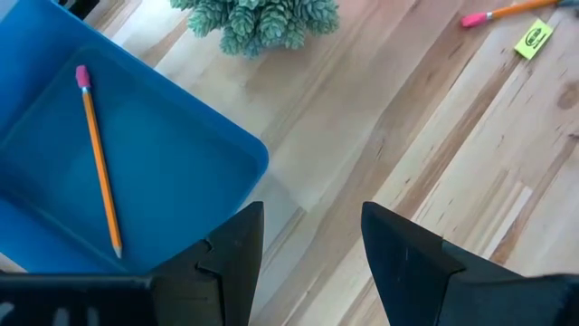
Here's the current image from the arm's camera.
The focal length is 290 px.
Q: Checking: how far is the point at (215,90) from my camera right now (cm)?
A: In camera coordinates, the point at (215,90) has a depth of 30.8cm.
Q: The point at (182,97) and the point at (551,287): which one is nearer to the camera?
A: Out of the point at (182,97) and the point at (551,287), closest to the camera is the point at (551,287).
Q: Could you work out the distance between the point at (404,125) and the point at (551,287) (cm)?
A: The real-world distance between the point at (404,125) and the point at (551,287) is approximately 28.9cm.
Q: Could you estimate how far the point at (483,110) is from the camera (cm)?
A: The point at (483,110) appears at a camera distance of 31.1cm.
Q: farther from camera: the point at (241,42) or the point at (442,188)?
A: Comparing the point at (442,188) and the point at (241,42), the more distant object is the point at (442,188).
